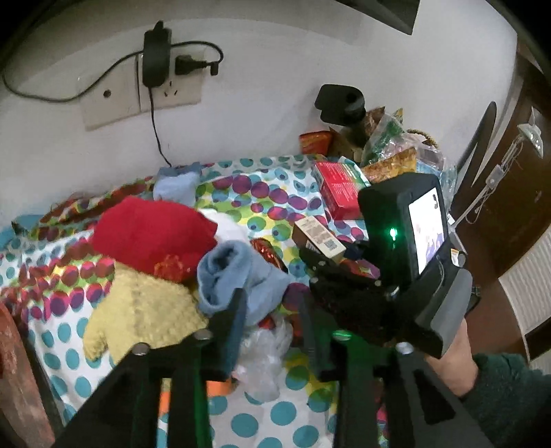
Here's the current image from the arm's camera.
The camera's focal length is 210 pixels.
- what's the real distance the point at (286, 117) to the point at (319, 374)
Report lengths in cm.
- Best guess: 37.0cm.
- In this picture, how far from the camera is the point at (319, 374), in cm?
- Close to 6.5cm.
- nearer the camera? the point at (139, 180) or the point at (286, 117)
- The point at (139, 180), it seems.
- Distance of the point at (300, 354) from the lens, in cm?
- Maybe 18.0cm.
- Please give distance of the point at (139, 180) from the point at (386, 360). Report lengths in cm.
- I get 35.7cm.
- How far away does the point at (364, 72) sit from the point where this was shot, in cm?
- The camera is 29.2cm from the point at (364, 72).
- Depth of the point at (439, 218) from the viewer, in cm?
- 11.8cm, roughly.
